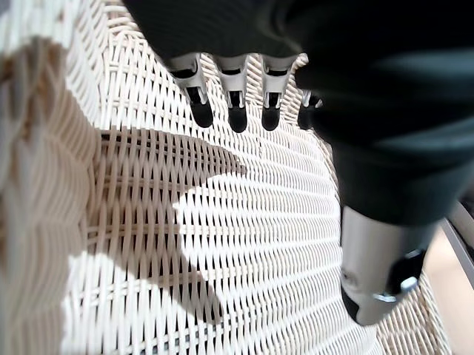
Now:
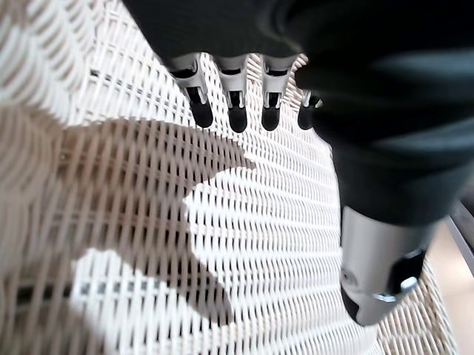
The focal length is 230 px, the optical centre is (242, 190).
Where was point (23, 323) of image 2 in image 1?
out of view
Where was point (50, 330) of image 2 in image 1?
out of view
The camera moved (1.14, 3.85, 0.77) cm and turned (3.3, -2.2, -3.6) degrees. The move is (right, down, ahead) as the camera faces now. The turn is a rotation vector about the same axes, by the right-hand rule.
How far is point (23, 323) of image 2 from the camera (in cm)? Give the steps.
Same point in image 1: out of view, so can't triangulate
Estimated depth ≈ 7.9 cm
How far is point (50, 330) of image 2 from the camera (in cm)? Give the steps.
Same point in image 1: out of view, so can't triangulate
Estimated depth ≈ 8.3 cm
